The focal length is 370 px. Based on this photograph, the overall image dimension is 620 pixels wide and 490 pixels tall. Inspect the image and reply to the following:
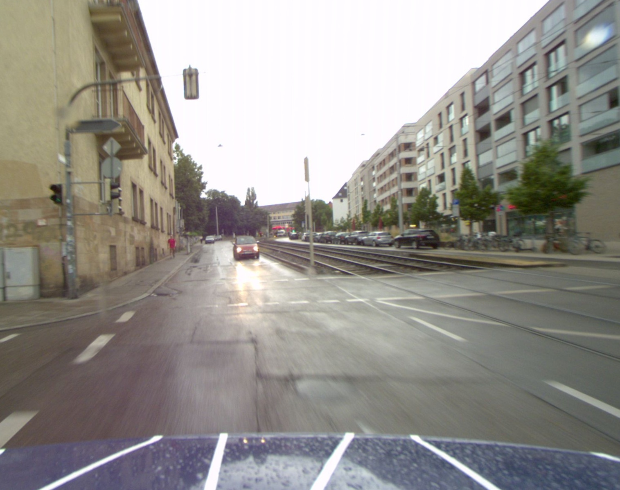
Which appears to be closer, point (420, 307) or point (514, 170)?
point (420, 307)

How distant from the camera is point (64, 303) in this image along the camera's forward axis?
8.70m

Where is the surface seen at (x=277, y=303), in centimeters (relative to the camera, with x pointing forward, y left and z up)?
(985, 97, -155)

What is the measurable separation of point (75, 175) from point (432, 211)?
1565 inches

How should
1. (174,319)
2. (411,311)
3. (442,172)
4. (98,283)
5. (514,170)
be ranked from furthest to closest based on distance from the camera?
(442,172) > (514,170) > (98,283) > (411,311) > (174,319)

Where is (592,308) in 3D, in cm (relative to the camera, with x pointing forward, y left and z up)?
(978, -585, -138)

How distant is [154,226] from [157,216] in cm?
209

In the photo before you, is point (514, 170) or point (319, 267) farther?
point (514, 170)

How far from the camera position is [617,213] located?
31.3 meters

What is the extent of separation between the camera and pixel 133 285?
1184 centimetres

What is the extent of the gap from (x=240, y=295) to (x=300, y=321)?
3674 millimetres

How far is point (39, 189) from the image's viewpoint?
8898 mm

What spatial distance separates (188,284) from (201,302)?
396 cm

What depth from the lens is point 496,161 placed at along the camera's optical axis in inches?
1950

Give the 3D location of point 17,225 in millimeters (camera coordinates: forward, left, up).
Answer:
(8755, 8114, 552)

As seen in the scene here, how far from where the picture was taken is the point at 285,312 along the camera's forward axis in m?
8.78

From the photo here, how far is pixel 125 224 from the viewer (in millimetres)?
14597

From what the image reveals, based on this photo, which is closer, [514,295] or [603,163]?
[514,295]

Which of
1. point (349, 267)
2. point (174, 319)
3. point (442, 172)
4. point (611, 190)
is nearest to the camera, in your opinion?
point (174, 319)

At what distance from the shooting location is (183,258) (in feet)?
85.0

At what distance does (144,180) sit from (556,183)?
22804mm

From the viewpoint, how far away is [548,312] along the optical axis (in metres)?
9.20

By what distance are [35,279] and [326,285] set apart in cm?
911
